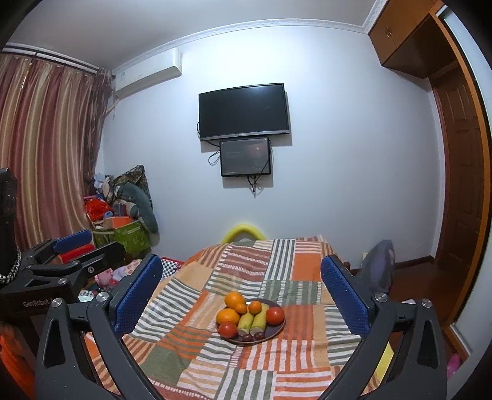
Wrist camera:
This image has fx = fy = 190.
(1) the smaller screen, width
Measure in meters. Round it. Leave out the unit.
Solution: 0.4
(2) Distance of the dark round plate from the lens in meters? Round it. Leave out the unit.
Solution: 0.4
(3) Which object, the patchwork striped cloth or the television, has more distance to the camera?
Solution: television
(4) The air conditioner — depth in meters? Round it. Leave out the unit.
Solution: 1.4
